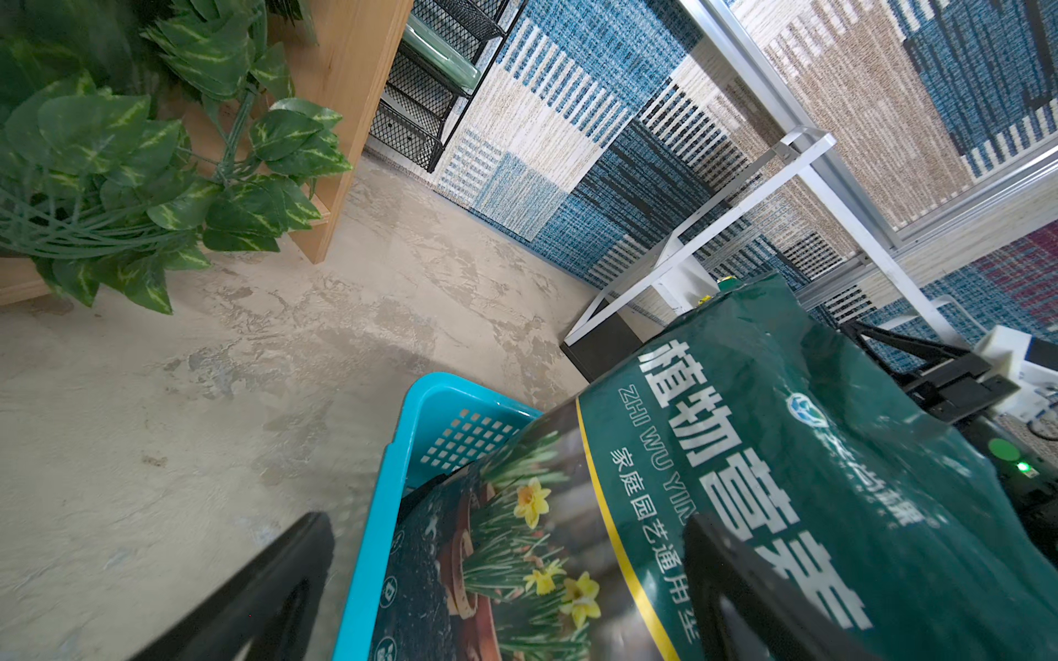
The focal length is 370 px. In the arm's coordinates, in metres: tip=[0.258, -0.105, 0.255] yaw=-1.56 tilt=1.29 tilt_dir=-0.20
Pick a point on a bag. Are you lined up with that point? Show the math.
Bag: at (751, 421)
Going straight down, the gripper lands at: (346, 606)
Offset right in the image ≈ 0.135 m
Offset up in the image ≈ 0.065 m
Image right, in the arm's axes = (cos(yaw), sin(yaw)) = (cos(-1.56), sin(-1.56)) = (0.011, -1.000)
Image up, in the arm's axes = (-sin(yaw), cos(yaw)) = (1.000, 0.011)
Move = offset right × image right + offset up × image up = 0.135 × (0.011, -1.000) + 0.065 × (1.000, 0.011) = (0.066, -0.134) m
Target = tip + move = (0.258, -0.105) + (0.066, -0.134) = (0.324, -0.239) m
Distance to move = √(0.066² + (-0.134)²) = 0.149 m
Lined up (within 0.02 m)? 0.149 ≥ 0.02, so no
